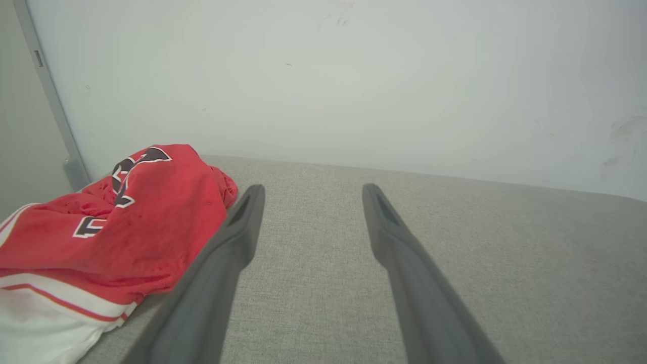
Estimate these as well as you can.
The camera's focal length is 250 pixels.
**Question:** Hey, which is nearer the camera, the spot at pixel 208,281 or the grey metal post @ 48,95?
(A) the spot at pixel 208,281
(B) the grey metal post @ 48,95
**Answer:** A

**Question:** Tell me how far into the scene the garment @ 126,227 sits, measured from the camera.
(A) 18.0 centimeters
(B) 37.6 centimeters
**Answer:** A

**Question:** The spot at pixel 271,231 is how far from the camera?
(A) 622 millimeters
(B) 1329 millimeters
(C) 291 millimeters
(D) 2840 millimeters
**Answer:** C

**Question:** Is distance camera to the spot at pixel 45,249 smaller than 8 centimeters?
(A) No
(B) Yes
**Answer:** A

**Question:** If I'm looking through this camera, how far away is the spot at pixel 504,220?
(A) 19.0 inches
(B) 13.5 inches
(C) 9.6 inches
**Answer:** B

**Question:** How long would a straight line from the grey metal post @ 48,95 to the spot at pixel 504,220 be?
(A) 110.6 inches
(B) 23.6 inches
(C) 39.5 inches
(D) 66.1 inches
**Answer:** C

